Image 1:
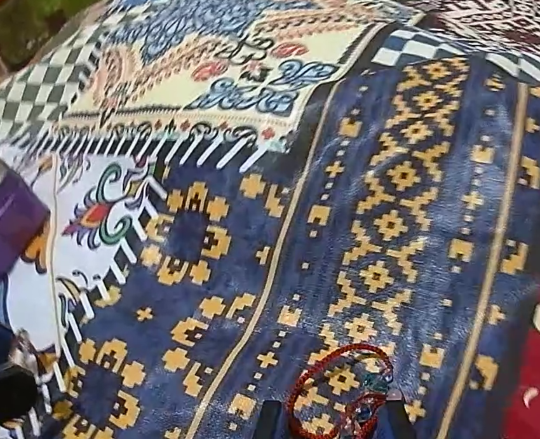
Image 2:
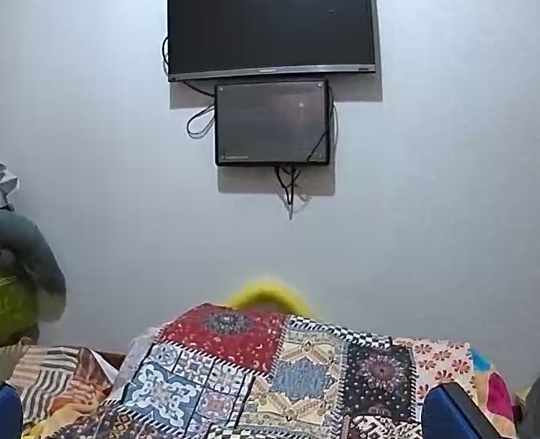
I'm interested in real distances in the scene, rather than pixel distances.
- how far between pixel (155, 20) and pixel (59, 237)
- 98.0 centimeters.
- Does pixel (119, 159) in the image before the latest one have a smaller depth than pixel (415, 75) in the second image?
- Yes.
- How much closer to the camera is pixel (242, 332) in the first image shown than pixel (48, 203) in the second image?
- 174.3 centimeters.
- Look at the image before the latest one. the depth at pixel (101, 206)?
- 19.9 centimeters.
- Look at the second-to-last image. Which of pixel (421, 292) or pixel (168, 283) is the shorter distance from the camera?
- Pixel (421, 292).
